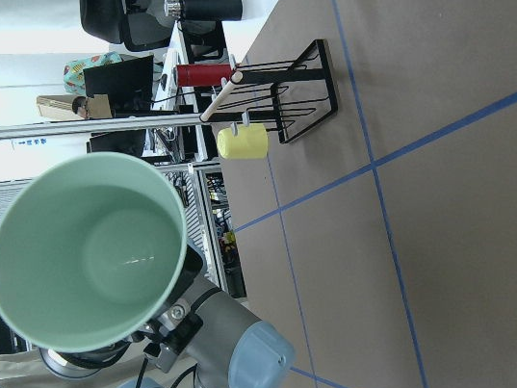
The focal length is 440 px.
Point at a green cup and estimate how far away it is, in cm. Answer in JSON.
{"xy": [88, 251], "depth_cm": 23.8}
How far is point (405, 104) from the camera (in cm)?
61.0
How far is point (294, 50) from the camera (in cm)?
87.9
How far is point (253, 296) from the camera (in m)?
1.371
